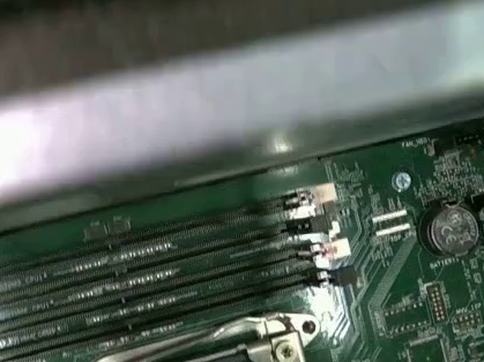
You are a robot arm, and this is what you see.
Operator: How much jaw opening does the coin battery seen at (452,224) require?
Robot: Somewhere near 2.3 cm.
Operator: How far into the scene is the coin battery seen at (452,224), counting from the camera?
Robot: The depth is 18.0 cm.
